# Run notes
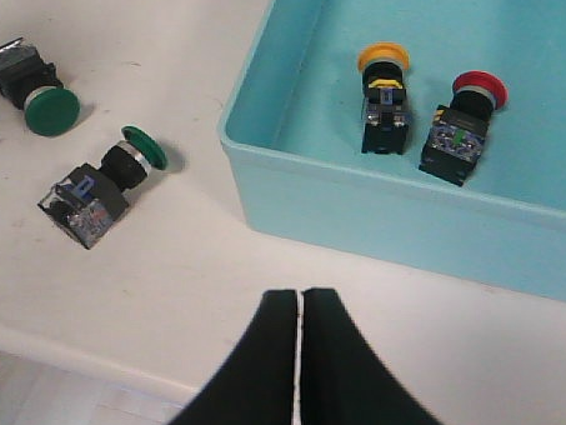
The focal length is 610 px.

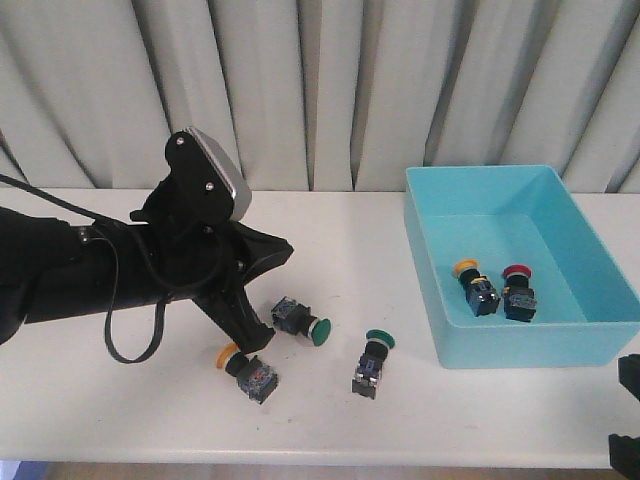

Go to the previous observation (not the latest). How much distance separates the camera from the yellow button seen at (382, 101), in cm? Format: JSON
{"answer_cm": 41.0}

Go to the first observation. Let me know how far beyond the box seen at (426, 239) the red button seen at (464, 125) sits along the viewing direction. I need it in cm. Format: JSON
{"answer_cm": 5.6}

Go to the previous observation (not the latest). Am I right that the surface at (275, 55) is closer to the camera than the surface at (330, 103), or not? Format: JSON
{"answer": true}

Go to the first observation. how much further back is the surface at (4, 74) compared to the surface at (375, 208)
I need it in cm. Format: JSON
{"answer_cm": 10.6}

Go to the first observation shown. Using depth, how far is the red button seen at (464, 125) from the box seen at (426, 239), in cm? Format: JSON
{"answer_cm": 10.0}

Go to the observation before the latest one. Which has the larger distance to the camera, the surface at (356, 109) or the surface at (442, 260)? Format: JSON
{"answer": "surface at (356, 109)"}

